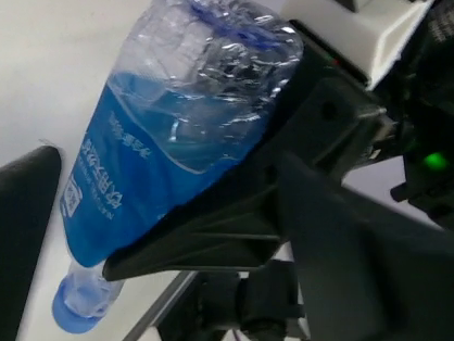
- I need to know whether the bottle at column 84, row 298 is less than 8.4 inches from the hand's fingertips. Yes or no?
- yes
